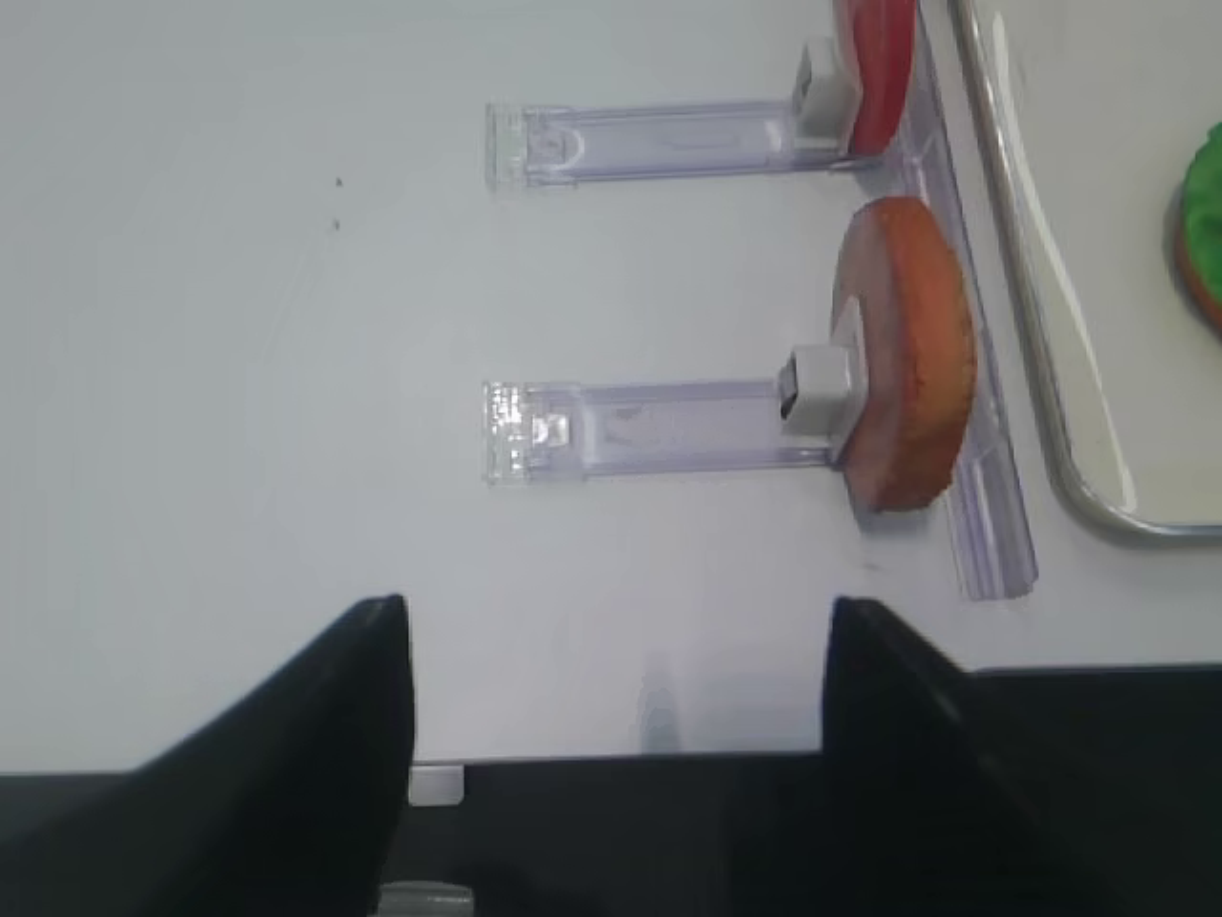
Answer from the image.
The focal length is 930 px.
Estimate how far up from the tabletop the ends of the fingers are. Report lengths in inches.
about 7.8 inches
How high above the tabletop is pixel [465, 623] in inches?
about 0.0 inches
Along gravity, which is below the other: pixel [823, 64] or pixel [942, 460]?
pixel [823, 64]
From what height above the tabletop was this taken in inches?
about 12.6 inches
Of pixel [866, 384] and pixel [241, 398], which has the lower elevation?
pixel [241, 398]
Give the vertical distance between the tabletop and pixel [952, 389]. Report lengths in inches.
about 3.6 inches
